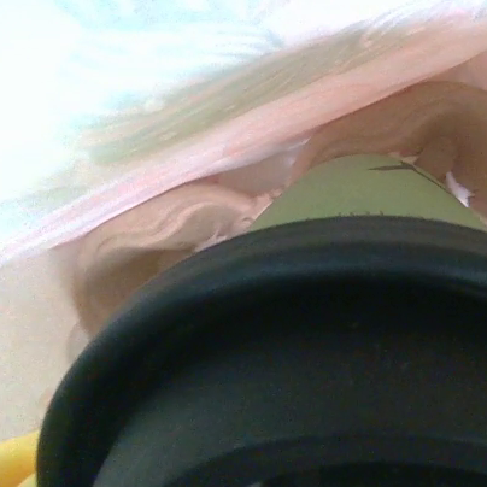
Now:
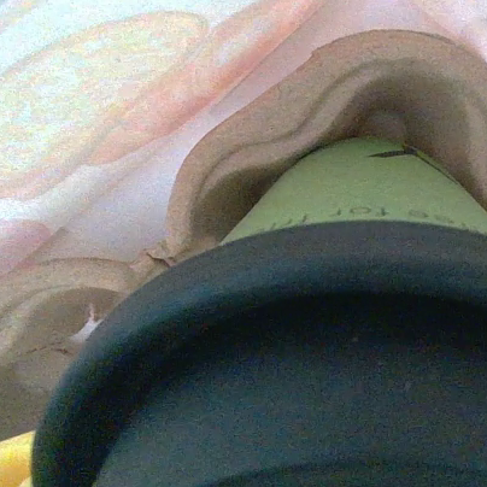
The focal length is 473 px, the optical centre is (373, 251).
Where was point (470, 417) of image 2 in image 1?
on the gripper
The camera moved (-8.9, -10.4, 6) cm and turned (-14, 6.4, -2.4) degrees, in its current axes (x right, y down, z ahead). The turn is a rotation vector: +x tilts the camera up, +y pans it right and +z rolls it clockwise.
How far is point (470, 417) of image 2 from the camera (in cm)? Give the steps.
Match in image 1: it moves with the camera, so can't triangulate
Depth by eye ≈ 4.8 cm
